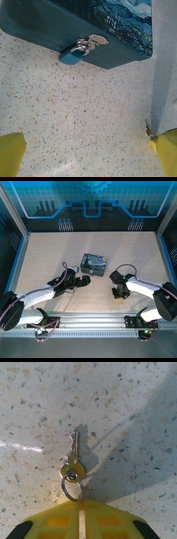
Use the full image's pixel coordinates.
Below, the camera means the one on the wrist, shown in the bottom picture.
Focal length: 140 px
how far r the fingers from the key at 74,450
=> approximately 4 cm
